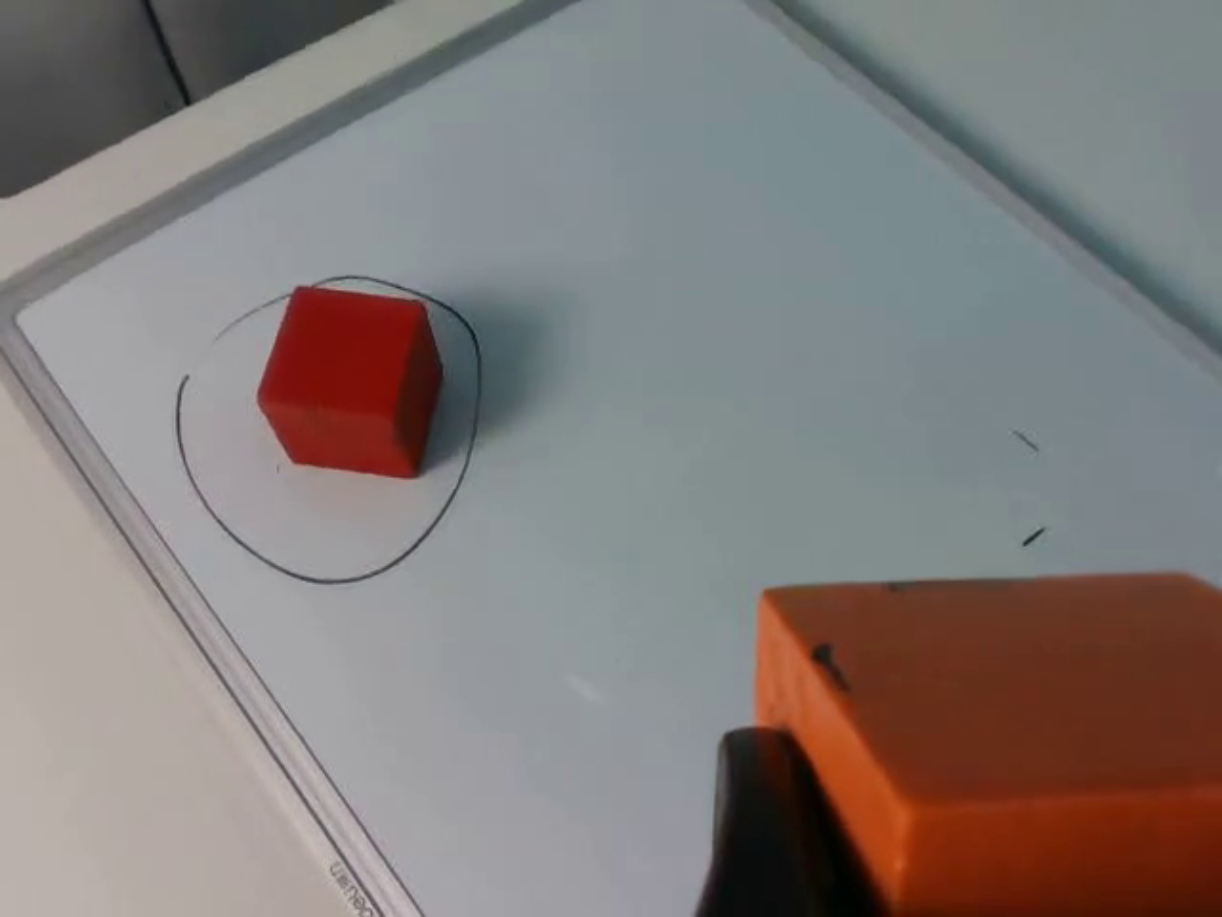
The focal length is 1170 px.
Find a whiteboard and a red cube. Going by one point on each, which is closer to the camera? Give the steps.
Whiteboard: at (783, 358), depth: about 48.0 cm
Red cube: at (350, 386), depth: about 41.2 cm
Depths: 41.2 < 48.0
Answer: red cube
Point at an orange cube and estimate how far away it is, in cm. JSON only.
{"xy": [1012, 740], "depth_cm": 10.0}
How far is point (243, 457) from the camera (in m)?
0.462
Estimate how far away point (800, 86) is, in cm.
55.5
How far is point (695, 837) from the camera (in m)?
0.390
